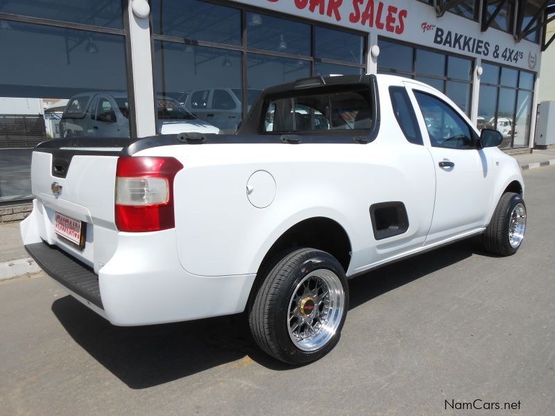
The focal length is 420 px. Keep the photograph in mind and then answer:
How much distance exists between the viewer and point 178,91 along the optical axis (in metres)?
7.83

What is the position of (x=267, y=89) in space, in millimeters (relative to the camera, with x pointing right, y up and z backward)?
(-95, 1122, -3963)

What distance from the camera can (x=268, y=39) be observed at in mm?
8711

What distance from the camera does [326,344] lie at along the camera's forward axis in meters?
2.60

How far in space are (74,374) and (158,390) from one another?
569 mm

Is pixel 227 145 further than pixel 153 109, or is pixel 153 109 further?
pixel 153 109

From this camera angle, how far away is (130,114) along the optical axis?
6980 mm

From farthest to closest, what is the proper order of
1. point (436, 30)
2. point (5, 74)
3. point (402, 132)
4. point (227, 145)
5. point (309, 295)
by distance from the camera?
point (436, 30) → point (5, 74) → point (402, 132) → point (309, 295) → point (227, 145)

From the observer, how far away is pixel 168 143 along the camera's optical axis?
1.99m

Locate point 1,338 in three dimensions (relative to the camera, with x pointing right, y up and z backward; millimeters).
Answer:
(-1930, -915, -2924)

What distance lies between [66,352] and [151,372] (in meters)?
0.68

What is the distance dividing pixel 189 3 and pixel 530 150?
16.9 meters

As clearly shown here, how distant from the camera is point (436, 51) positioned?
1305cm

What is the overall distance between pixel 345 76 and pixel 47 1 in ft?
17.2

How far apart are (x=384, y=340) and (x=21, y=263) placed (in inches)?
142

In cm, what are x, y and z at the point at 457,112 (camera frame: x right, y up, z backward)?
(168, 89, -390)

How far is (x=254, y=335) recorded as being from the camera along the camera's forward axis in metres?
2.38

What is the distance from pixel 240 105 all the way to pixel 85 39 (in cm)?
310

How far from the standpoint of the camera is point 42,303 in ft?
11.6

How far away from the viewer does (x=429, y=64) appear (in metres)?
13.1

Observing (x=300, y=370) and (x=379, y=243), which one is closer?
(x=300, y=370)

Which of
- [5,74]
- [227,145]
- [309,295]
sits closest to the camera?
[227,145]
